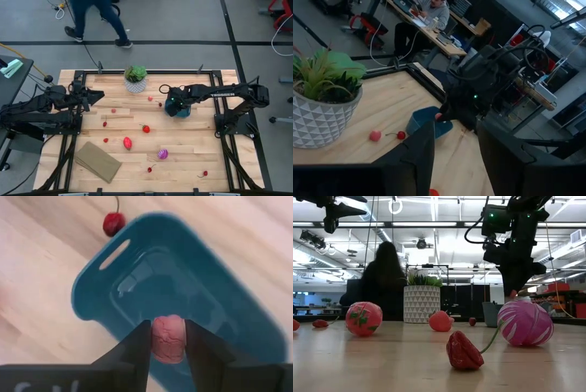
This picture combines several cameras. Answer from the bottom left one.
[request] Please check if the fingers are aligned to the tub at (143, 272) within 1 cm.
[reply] No
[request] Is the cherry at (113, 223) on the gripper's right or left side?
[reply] Left
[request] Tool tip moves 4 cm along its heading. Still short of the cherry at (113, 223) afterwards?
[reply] Yes
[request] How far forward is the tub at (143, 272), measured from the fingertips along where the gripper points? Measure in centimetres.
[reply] Approx. 8.3 cm
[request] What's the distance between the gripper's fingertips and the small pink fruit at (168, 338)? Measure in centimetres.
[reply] Approx. 1.6 cm
